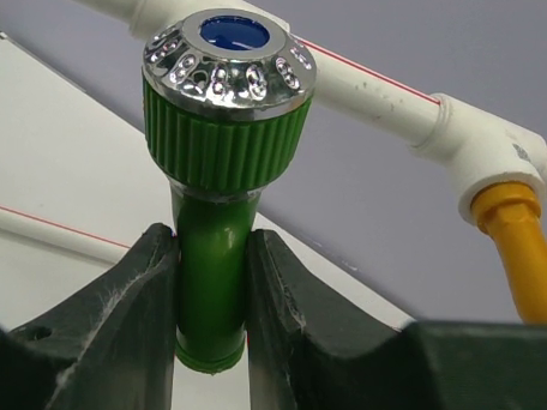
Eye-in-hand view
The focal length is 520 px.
In camera coordinates, the knob at <229, 64> has a depth of 103 mm.
The point at <166, 143> and the point at <378, 313> differ in depth, and the closer of them is the point at <166, 143>.
Between the point at <130, 221> and the point at <218, 362>, the greater distance from the camera belongs to the point at <130, 221>.
